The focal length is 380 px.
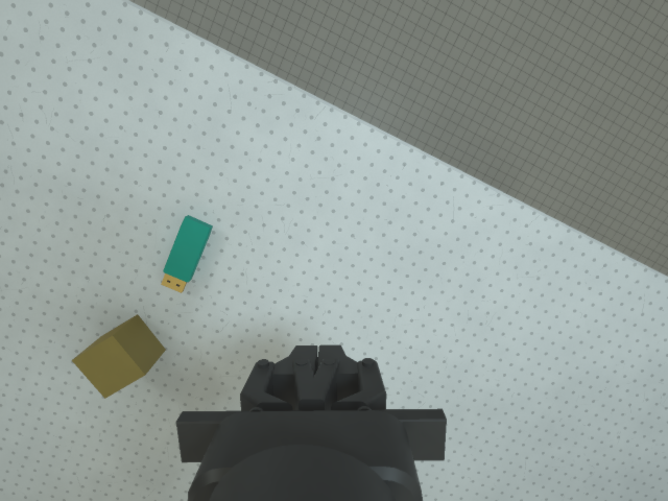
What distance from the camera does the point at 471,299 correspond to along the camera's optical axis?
0.256 meters

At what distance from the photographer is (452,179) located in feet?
0.775

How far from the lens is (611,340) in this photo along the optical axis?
267mm

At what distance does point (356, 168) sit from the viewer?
23.3 centimetres

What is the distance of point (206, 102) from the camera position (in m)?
0.222

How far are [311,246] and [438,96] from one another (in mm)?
718

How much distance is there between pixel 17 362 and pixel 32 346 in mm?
18

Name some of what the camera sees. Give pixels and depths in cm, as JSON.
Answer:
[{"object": "plug", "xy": [186, 253], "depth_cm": 23.6}, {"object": "cube", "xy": [120, 356], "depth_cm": 22.6}]

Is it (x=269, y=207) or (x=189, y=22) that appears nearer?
(x=269, y=207)

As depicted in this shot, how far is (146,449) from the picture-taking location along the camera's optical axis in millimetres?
279

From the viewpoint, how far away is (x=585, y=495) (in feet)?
0.985

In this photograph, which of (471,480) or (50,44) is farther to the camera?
(471,480)

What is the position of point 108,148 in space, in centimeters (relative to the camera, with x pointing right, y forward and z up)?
(-13.6, 22.7, 6.1)

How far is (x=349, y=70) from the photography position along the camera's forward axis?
2.666 ft

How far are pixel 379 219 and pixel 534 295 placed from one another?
0.394 ft

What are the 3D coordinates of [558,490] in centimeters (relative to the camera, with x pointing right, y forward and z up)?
(17.8, 29.8, -18.9)

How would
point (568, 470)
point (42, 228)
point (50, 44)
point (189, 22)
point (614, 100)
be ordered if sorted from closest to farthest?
point (50, 44) < point (42, 228) < point (568, 470) < point (189, 22) < point (614, 100)
